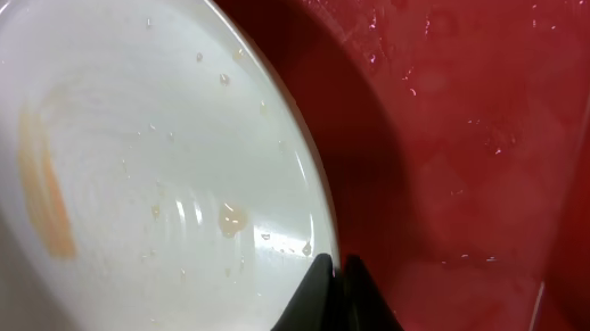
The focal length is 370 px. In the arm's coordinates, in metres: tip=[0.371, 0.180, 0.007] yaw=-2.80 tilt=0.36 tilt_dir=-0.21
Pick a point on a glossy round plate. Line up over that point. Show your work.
Glossy round plate: pixel (155, 226)
Going straight down, the gripper lands at: (353, 242)
Error right in the picture ≈ -0.068 m
Error up in the picture ≈ -0.004 m
Picture right, in the arm's axes = (cos(yaw), sin(yaw)) = (cos(-2.80), sin(-2.80)) = (-0.942, -0.335)
Picture up, in the arm's axes = (-sin(yaw), cos(yaw)) = (0.335, -0.942)
Move = error right × picture right + error up × picture up = -0.068 × (-0.942, -0.335) + (-0.004) × (0.335, -0.942) = (0.063, 0.027) m
Target = tip + move = (0.371, 0.180) + (0.063, 0.027) = (0.434, 0.207) m
Length of the move = √(0.063² + 0.027²) = 0.069 m
Lined up already (within 0.02 m)? 0.069 ≥ 0.02, so no
